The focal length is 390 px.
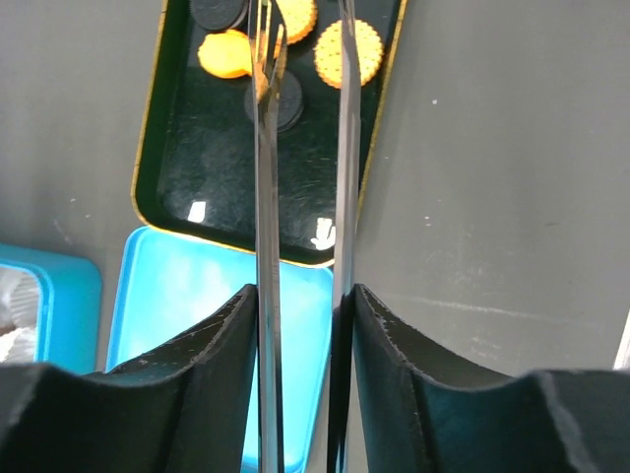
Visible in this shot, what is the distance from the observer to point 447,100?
277 mm

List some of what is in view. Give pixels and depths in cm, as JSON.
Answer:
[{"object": "orange cookie", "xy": [224, 53], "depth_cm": 28.6}]

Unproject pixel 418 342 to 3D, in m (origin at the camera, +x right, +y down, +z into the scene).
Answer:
(0.024, 0.024, 0.090)

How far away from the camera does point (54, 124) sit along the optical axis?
0.346 meters

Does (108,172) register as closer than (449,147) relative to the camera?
No

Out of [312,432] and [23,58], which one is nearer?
[312,432]

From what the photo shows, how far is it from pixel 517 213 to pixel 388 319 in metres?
0.210

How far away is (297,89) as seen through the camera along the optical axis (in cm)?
28.4

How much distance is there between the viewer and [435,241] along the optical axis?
0.282m

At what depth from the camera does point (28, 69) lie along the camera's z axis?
0.349m

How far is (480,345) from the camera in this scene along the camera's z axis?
279mm

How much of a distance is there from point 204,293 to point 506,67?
0.937ft

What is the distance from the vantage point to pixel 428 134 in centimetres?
28.0

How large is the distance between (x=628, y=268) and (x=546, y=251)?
0.052 meters

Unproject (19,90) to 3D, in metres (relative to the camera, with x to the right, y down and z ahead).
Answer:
(-0.273, -0.138, 0.352)

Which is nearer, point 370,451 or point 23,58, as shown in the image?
point 370,451

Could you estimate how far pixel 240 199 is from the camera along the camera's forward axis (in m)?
0.309

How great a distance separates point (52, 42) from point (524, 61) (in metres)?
0.392
